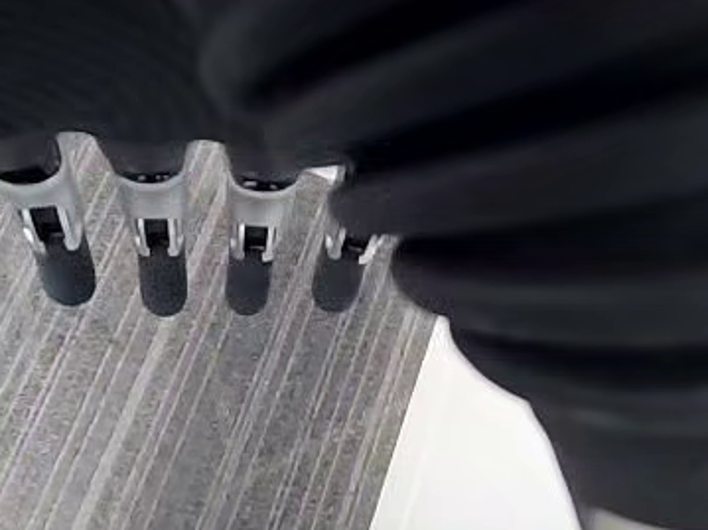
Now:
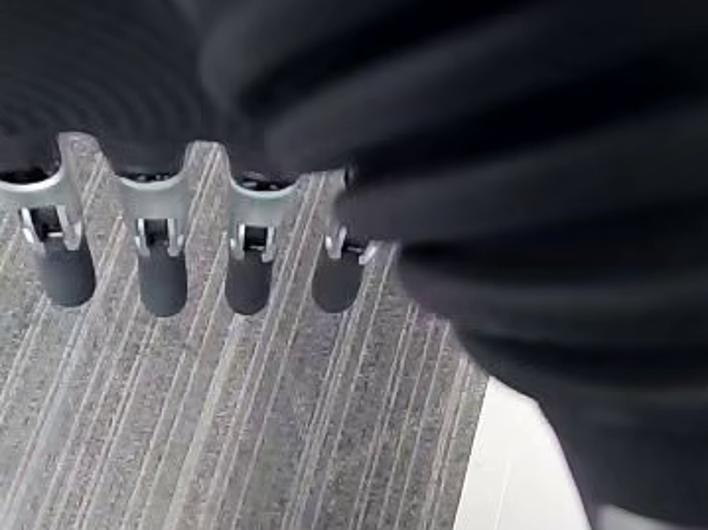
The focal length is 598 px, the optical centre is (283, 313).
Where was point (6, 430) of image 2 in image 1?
out of view
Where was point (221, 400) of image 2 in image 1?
[145, 399]
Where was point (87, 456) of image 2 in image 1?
[0, 446]
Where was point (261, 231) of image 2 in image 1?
on the gripper
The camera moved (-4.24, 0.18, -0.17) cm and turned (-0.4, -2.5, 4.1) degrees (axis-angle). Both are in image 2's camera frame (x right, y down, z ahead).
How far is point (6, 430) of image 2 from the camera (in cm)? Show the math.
In image 1: out of view, so can't triangulate
Depth ≈ 57.9 cm
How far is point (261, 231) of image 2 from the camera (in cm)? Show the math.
In image 1: it moves with the camera, so can't triangulate
Depth ≈ 18.9 cm
